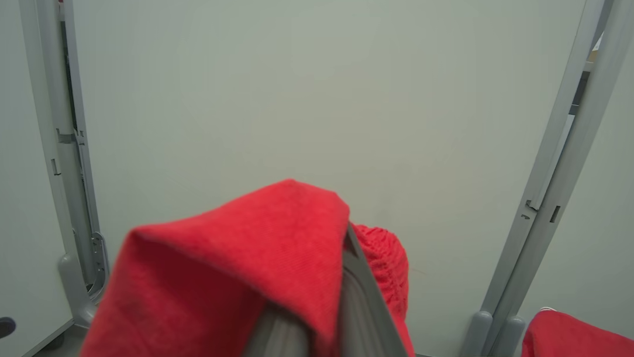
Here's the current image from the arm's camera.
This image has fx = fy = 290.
**Work out how far the spot at (605,227) is from the spot at (343,150). I need it in millimeters.**
527 millimetres

**What's the length of the vector from the spot at (461,137) to the spot at (629,105)? I need it in millimeters.**
280 millimetres

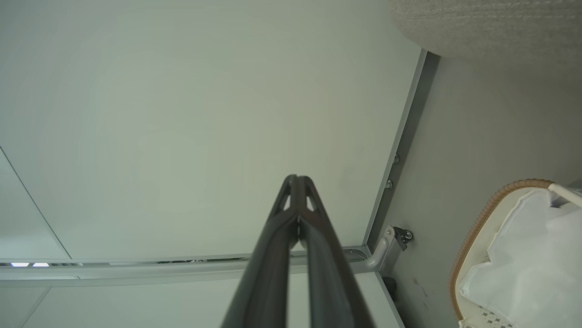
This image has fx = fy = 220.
**Work out how far the spot at (57,265) is from the spot at (368,90). I need it in millimeters.**
1218 millimetres

**What's the length of the vector from the spot at (242,84) to the spot at (148,204)? I need it in millimeters.**
503 millimetres

